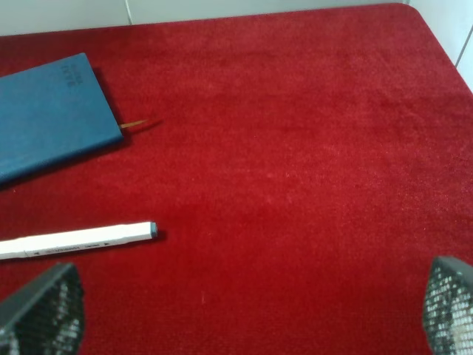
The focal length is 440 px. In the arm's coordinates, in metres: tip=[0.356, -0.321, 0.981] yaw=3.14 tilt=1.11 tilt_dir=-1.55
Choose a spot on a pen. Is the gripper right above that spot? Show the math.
Pen: pixel (35, 245)
Spot straight below the gripper: below the image
Offset right in the image ≈ -0.194 m
Offset up in the image ≈ 0.166 m
Image right, in the arm's axes = (cos(yaw), sin(yaw)) = (cos(3.14), sin(3.14)) = (-1.000, 0.002)
Image up, in the arm's axes = (-sin(yaw), cos(yaw)) = (-0.002, -1.000)
Move = offset right × image right + offset up × image up = -0.194 × (-1.000, 0.002) + 0.166 × (-0.002, -1.000) = (0.194, -0.166) m
Goal = tip + move = (0.356, -0.321) + (0.194, -0.166) = (0.550, -0.487) m
Length of the move = √(0.194² + (-0.166)²) = 0.255 m
Lined up (within 0.02 m)? 0.255 ≥ 0.02, so no
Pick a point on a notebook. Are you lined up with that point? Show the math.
Notebook: pixel (56, 116)
Spot straight below the gripper: below the image
Offset right in the image ≈ -0.215 m
Offset up in the image ≈ 0.333 m
Image right, in the arm's axes = (cos(yaw), sin(yaw)) = (cos(3.14), sin(3.14)) = (-1.000, 0.002)
Image up, in the arm's axes = (-sin(yaw), cos(yaw)) = (-0.002, -1.000)
Move = offset right × image right + offset up × image up = -0.215 × (-1.000, 0.002) + 0.333 × (-0.002, -1.000) = (0.214, -0.333) m
Goal = tip + move = (0.356, -0.321) + (0.214, -0.333) = (0.570, -0.654) m
Length of the move = √(0.214² + (-0.333)²) = 0.396 m
Lined up (within 0.02 m)? 0.396 ≥ 0.02, so no
